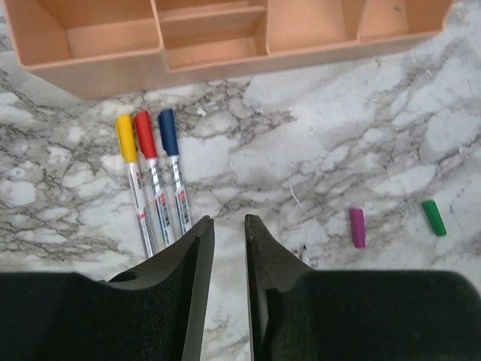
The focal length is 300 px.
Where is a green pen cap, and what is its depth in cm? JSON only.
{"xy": [433, 217], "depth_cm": 30.6}
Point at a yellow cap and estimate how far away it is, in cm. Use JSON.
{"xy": [126, 140], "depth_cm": 25.3}
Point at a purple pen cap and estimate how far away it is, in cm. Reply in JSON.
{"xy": [356, 227], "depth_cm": 29.3}
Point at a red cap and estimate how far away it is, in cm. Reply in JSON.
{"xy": [144, 135], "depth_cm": 25.6}
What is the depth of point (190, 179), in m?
0.274
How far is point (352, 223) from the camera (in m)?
0.296
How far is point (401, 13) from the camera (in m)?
0.290
